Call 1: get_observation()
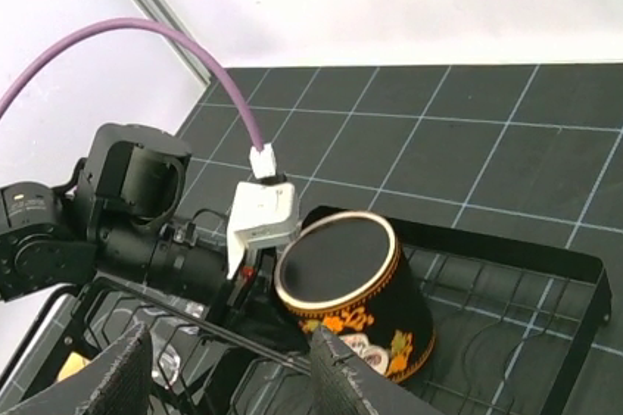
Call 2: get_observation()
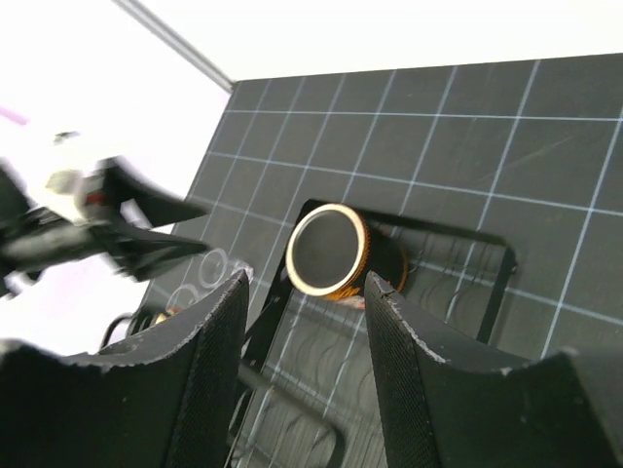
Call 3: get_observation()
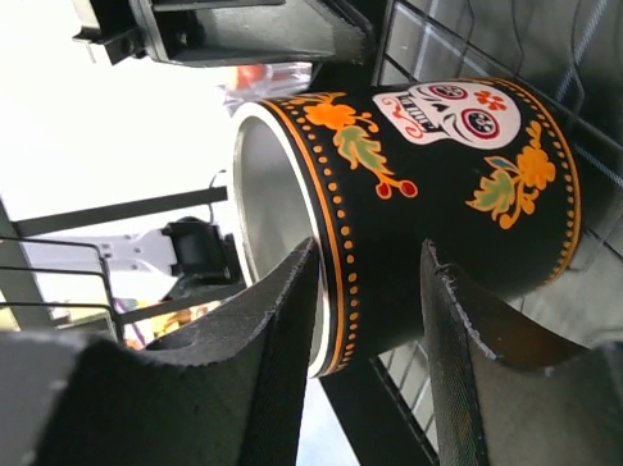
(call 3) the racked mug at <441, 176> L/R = right
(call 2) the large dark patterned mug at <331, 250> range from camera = 42 centimeters
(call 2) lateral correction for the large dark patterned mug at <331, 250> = right
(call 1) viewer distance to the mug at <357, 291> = 42 centimeters
